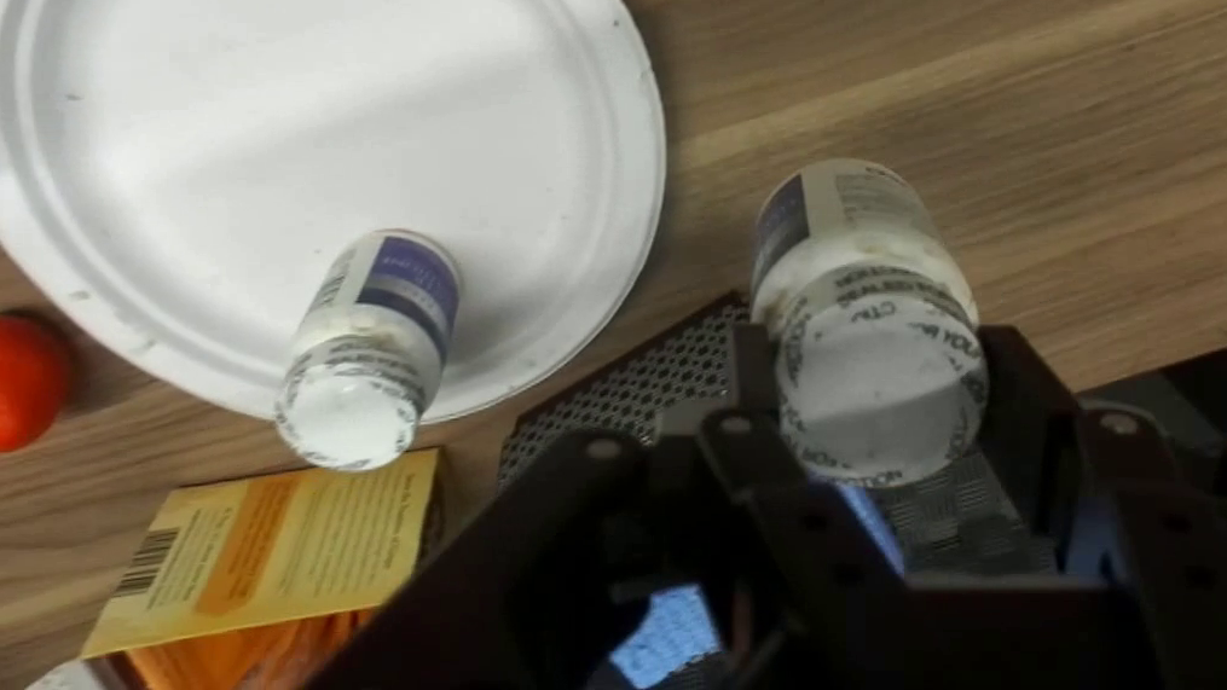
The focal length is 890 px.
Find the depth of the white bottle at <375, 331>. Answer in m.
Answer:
0.266 meters
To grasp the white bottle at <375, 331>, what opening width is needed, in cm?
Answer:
4.3 centimeters
